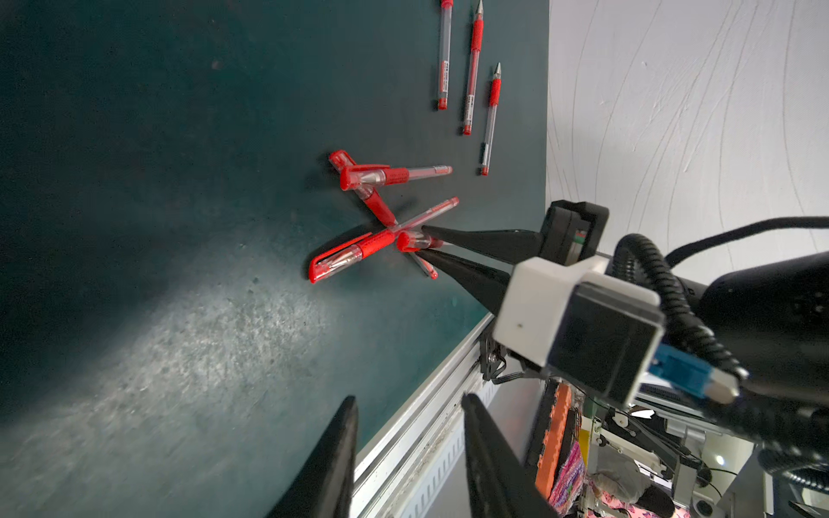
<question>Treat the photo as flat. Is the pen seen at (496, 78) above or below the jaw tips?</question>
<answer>The pen seen at (496, 78) appears above the jaw tips in the photo.</answer>
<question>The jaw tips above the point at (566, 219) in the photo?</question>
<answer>No.</answer>
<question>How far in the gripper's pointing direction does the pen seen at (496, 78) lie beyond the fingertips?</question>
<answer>Something like 352 mm.</answer>
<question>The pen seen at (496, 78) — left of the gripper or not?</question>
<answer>No</answer>
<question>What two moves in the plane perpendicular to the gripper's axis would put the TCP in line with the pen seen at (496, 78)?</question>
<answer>Shift 108 mm to the right and 104 mm up.</answer>
